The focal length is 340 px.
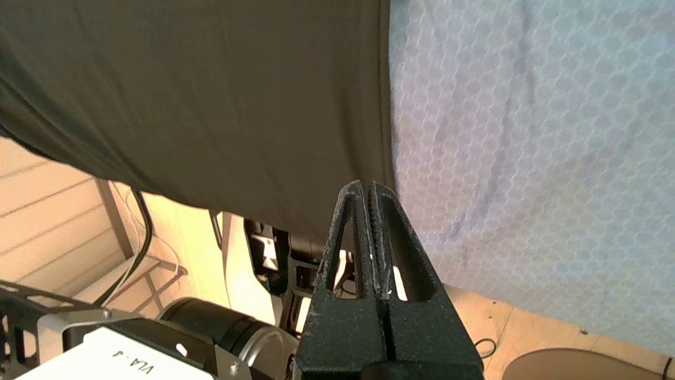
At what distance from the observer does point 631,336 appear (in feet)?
0.690

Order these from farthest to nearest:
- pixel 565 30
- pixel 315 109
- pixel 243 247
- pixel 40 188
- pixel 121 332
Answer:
pixel 40 188
pixel 243 247
pixel 121 332
pixel 315 109
pixel 565 30

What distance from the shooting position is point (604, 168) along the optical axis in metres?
0.170

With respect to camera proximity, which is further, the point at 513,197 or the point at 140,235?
the point at 140,235

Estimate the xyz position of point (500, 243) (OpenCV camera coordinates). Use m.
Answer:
(0.103, 0.032, 0.215)

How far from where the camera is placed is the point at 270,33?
195mm

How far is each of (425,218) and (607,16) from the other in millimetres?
139

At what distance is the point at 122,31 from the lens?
0.766 ft

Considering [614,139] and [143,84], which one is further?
[143,84]

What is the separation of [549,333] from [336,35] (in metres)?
0.898

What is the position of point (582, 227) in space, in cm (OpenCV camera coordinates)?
(13.7, 2.0, 18.8)

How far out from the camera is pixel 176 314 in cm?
47.9

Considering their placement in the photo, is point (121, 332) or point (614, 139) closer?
point (614, 139)

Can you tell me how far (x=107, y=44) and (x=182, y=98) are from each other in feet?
0.217

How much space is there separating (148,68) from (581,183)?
28.5 centimetres

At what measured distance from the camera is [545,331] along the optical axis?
0.801 metres

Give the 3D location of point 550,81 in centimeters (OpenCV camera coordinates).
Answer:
(10.1, -5.3, 16.1)

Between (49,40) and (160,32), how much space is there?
0.113 m

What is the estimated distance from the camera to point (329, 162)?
229 mm

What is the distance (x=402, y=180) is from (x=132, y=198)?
1.664m

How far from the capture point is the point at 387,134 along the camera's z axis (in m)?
0.201

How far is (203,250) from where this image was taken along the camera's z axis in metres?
1.514

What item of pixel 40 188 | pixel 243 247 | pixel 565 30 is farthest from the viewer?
pixel 40 188
